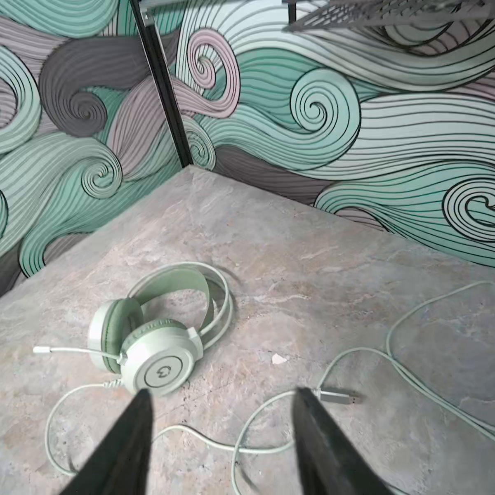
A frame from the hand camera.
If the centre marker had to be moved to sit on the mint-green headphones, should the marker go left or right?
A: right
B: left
B

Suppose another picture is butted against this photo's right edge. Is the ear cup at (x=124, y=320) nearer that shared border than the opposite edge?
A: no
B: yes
A

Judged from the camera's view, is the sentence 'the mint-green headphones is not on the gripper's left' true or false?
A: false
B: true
A

